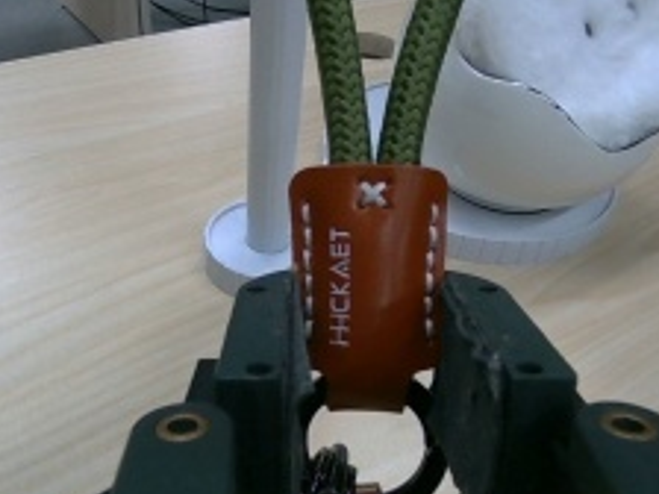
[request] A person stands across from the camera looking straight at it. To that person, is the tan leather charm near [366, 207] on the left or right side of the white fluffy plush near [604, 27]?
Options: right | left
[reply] right
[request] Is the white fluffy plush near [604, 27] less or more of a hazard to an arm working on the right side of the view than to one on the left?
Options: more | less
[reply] more
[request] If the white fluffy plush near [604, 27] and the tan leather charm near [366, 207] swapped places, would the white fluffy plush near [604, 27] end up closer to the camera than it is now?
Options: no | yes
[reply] yes
